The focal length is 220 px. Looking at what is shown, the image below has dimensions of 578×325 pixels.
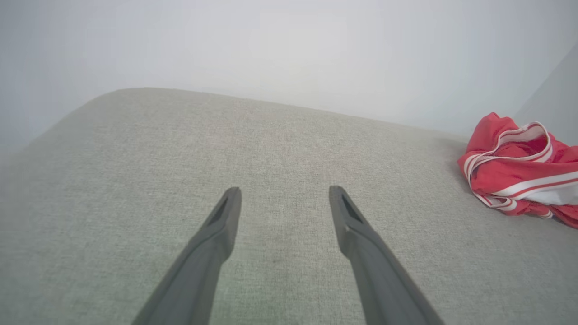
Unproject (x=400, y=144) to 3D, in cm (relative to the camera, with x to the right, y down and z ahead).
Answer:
(18.0, -1.9, 34.8)

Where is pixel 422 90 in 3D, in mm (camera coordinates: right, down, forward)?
(353, -172, 568)

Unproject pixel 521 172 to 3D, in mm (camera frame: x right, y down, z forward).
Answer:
(277, 19, 247)

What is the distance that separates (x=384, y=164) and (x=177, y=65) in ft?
1.70

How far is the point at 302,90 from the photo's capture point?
1.866ft

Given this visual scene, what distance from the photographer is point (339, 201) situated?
0.09 m

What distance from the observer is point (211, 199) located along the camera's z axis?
209 millimetres

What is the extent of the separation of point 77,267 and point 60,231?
0.137ft

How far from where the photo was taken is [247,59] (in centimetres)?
52.3

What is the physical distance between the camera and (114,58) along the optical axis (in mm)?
519

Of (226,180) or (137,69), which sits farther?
(137,69)

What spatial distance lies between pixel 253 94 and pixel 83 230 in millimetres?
465

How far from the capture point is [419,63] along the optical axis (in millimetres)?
527

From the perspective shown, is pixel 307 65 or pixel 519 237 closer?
pixel 519 237

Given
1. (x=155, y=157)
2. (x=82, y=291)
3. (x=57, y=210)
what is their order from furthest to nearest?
(x=155, y=157) → (x=57, y=210) → (x=82, y=291)

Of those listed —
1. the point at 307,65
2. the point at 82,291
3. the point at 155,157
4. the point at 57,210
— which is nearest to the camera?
the point at 82,291

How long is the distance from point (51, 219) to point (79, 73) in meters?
0.56

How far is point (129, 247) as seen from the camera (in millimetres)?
167

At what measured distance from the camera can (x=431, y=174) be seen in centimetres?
29.0

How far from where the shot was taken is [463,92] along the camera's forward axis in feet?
1.88

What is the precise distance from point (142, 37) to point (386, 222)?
612mm

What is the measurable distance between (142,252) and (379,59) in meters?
0.57

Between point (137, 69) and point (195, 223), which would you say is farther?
point (137, 69)
